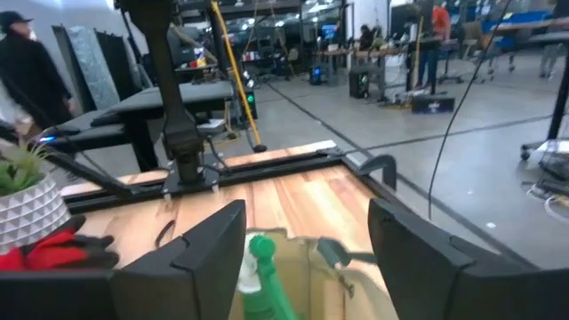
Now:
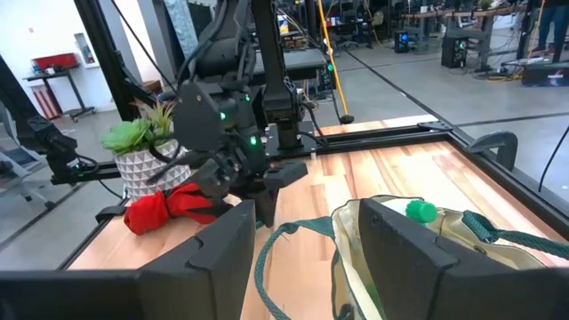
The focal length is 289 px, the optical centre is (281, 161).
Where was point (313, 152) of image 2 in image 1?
[215, 185]
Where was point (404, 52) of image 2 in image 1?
[318, 84]
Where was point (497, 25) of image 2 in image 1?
[389, 63]
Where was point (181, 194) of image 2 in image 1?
[48, 247]
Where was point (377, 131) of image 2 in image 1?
[280, 159]
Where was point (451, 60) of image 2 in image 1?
[356, 91]
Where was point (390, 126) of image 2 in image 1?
[293, 154]
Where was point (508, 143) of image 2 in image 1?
[389, 164]
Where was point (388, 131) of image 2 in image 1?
[290, 159]
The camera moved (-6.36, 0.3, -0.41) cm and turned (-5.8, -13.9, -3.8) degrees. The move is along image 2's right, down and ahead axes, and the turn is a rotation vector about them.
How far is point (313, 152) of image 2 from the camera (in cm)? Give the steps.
Same point in image 1: (215, 185)
Lens distortion: small
Corrected for the turn = (215, 185) rotated by (5.8, 13.9, 3.8) degrees = (286, 153)
Parallax in x = 286 - 313 = -27 px
Pixels from centre = 286 - 281 = 5 px
Depth = (focal length · move right - pixels from centre · move ahead) / parallax = (289 · (-6.36) - 5 · (-0.41)) / (-27) = (-1838.04 - (-2.05)) / (-27) = -1835.99 / (-27) = 68.0 cm
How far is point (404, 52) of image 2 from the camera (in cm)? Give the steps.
Same point in image 1: (318, 84)
Lens distortion: small
Corrected for the turn = (318, 84) rotated by (5.8, 13.9, 3.8) degrees = (403, 51)
Parallax in x = 403 - 404 = -1 px, too small to triangulate
Depth by eye ≈ 607.2 cm
